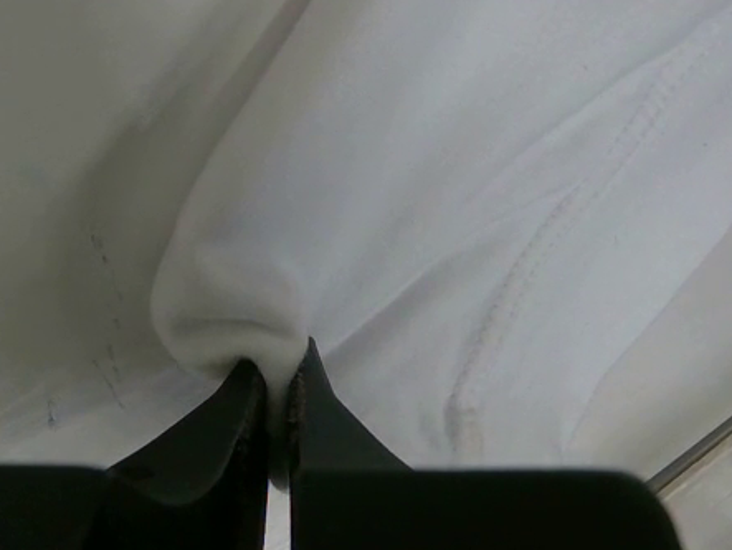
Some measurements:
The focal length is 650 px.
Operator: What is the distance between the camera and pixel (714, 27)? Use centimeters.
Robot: Close to 17.6 cm.
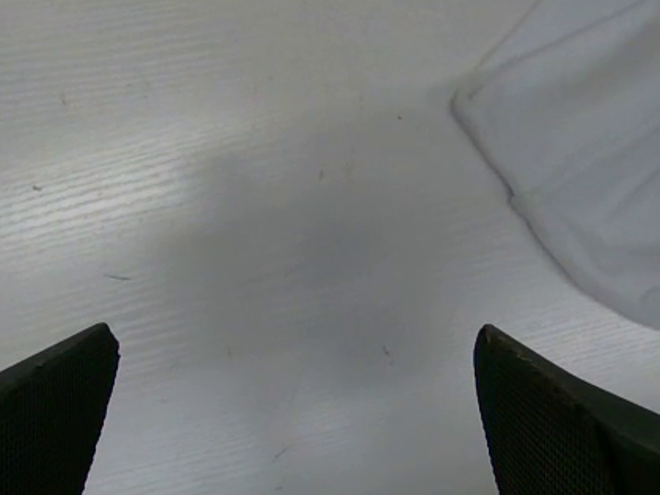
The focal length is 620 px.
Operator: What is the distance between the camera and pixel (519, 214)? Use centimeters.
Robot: Close to 34.2 cm.
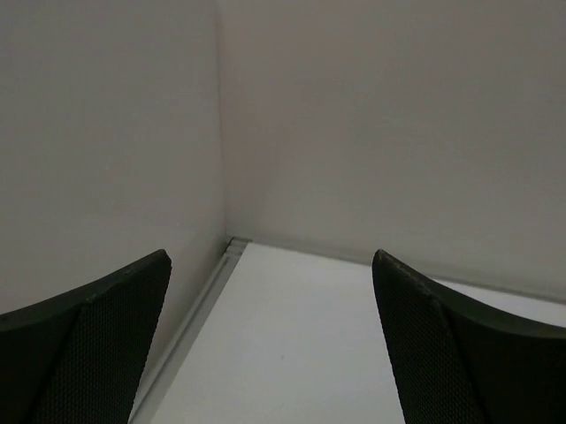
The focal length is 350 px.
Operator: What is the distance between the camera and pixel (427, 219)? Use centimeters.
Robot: Close to 72.5 cm.
